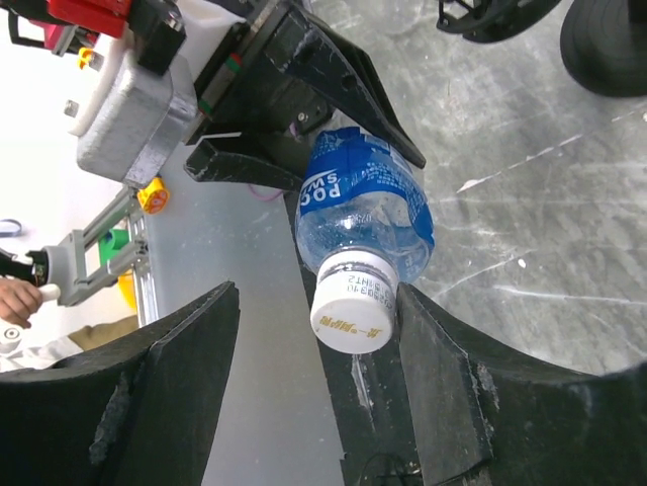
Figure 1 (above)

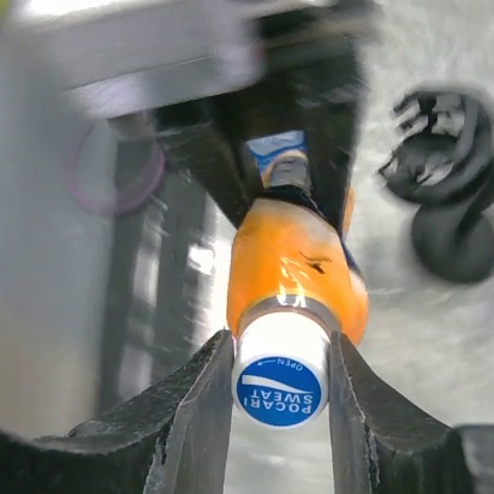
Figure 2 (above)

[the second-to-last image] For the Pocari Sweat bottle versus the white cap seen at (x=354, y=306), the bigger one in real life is the Pocari Sweat bottle.
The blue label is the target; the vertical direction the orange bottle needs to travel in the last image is down.
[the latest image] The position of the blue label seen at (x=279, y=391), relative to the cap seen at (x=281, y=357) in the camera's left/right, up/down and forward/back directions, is 0.1 cm left, 1.0 cm down and 0.4 cm forward.
